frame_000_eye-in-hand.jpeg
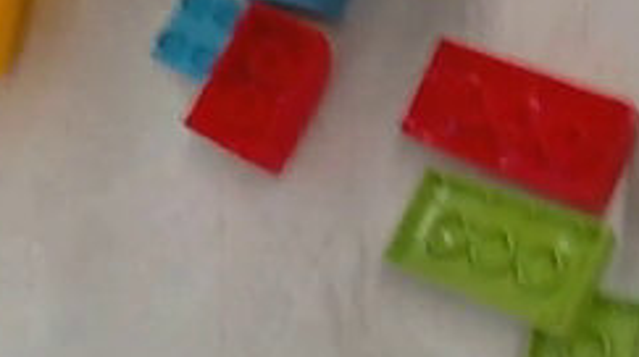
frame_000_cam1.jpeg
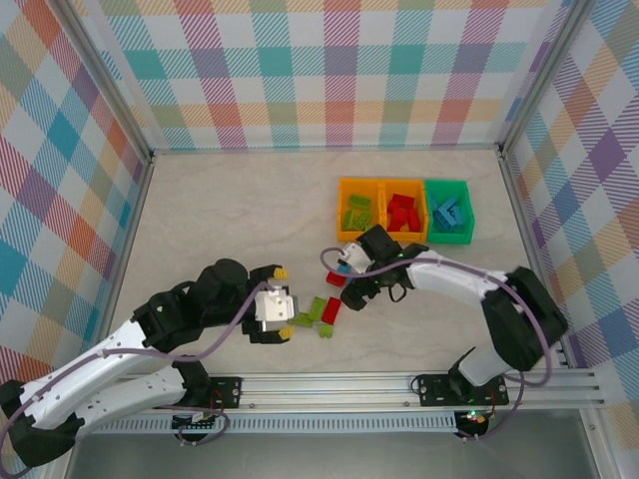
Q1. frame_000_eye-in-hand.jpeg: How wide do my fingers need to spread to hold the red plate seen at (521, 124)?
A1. approximately 3.3 centimetres

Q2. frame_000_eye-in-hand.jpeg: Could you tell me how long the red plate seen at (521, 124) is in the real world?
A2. approximately 6.6 centimetres

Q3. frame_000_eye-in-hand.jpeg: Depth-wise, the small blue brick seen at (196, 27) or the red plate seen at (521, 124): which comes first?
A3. the red plate

